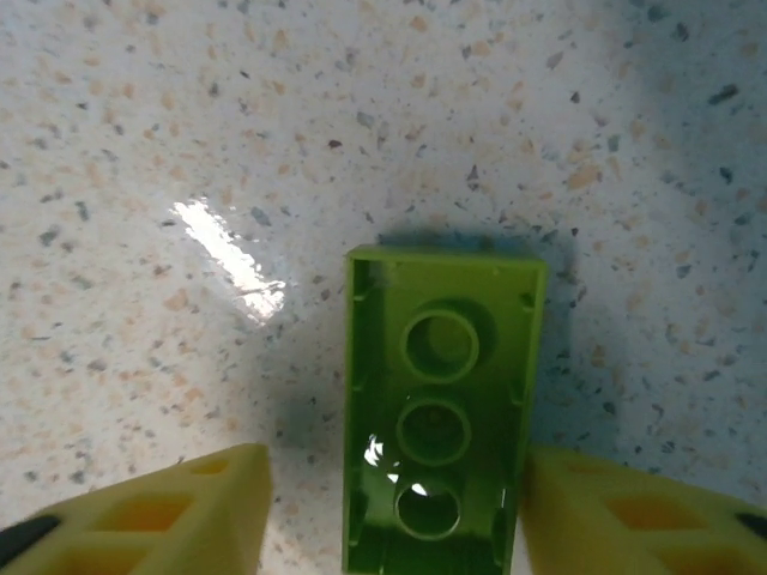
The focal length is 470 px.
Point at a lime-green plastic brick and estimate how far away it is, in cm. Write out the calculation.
Location: (444, 330)
Endpoints: (346, 410), (528, 413)
Size in pixels = √((528 - 346)² + (413 - 410)²) = 182 px
Real size ≈ 3.1 cm
Distance from the camera = focal length · real size / size in pixels = 470 · 3.1 / 182 = 8.0 cm
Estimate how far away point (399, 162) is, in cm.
8.5
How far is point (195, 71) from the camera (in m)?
0.086
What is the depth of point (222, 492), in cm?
6.9
